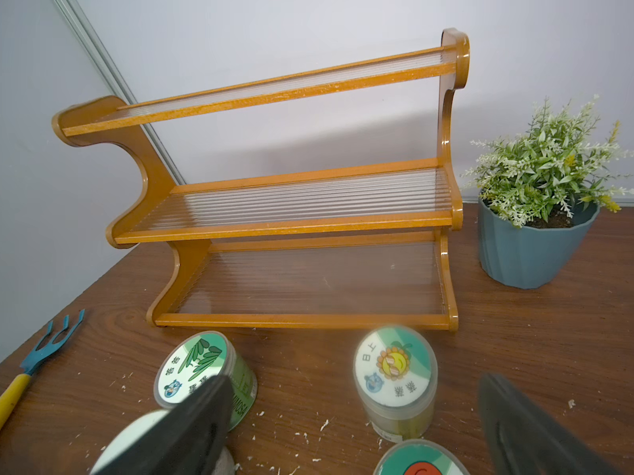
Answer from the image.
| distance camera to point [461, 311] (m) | 0.38 |
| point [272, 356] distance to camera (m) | 0.41 |
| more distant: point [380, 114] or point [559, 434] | point [380, 114] |
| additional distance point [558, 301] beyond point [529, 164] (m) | 0.06 |
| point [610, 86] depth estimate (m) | 0.37 |
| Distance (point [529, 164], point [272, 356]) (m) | 0.41 |
